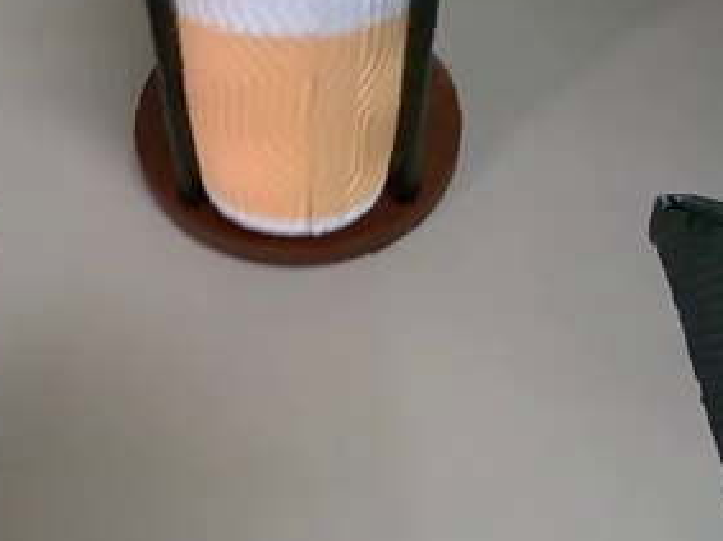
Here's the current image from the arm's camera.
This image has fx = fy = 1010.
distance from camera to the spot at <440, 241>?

308 millimetres

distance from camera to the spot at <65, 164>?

314 millimetres

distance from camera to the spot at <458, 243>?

308 millimetres

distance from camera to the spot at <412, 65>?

251 millimetres

